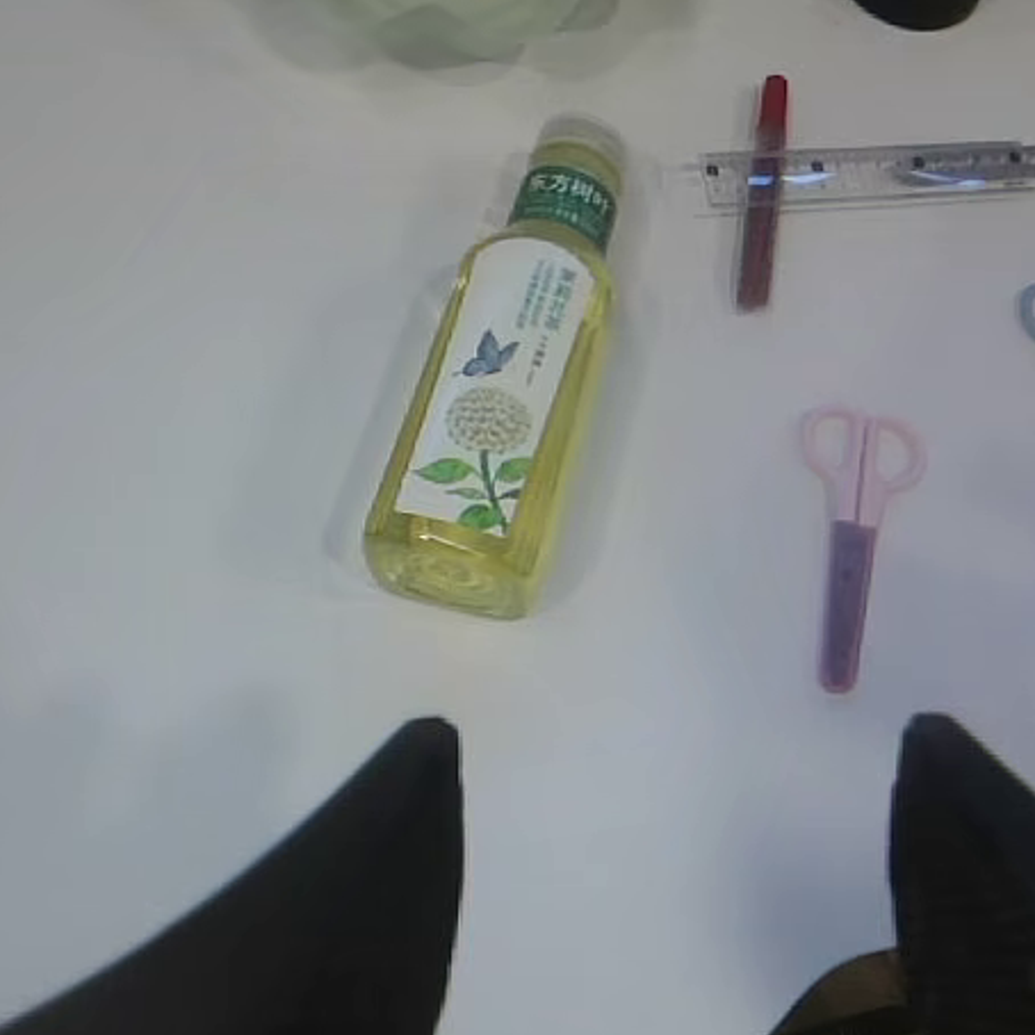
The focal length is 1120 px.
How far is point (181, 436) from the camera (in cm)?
42.6
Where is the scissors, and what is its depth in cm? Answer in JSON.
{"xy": [856, 484], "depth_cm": 46.4}
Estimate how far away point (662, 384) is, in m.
0.47
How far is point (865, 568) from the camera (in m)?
0.44
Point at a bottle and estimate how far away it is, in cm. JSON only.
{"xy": [466, 507], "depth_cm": 36.7}
